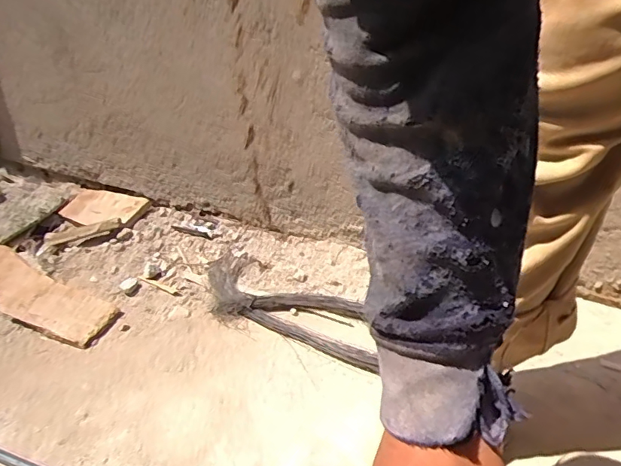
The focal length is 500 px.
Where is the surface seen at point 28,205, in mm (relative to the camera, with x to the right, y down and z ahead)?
(-560, -55, 979)

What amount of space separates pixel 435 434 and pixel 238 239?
28.50 inches

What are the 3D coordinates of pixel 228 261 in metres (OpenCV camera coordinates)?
(-0.146, 0.051, 0.885)

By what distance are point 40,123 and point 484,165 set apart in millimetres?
1032

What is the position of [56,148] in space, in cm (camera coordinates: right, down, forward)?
(-54.0, -17.9, 105.2)

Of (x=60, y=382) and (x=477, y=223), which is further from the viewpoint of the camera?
(x=60, y=382)

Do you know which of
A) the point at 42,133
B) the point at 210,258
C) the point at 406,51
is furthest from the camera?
the point at 42,133

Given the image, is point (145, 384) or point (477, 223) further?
point (145, 384)

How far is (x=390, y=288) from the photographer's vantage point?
27.8 centimetres

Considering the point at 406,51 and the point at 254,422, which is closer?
the point at 406,51

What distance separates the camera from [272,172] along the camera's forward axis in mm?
904

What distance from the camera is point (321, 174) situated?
0.874 meters

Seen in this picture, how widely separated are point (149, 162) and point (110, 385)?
47.9cm

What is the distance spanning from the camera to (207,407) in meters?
0.645

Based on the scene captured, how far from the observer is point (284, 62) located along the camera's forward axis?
784 mm

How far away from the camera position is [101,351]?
2.383 feet

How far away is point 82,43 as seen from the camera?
896mm

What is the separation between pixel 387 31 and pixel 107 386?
61.1 cm

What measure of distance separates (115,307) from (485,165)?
69.0 centimetres

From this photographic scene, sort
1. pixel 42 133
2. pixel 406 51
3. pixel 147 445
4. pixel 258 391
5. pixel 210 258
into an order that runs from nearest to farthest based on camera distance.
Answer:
pixel 406 51 → pixel 147 445 → pixel 258 391 → pixel 210 258 → pixel 42 133

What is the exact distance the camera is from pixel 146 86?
35.40 inches

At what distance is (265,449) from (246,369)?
13.1cm

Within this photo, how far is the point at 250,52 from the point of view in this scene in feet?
2.623
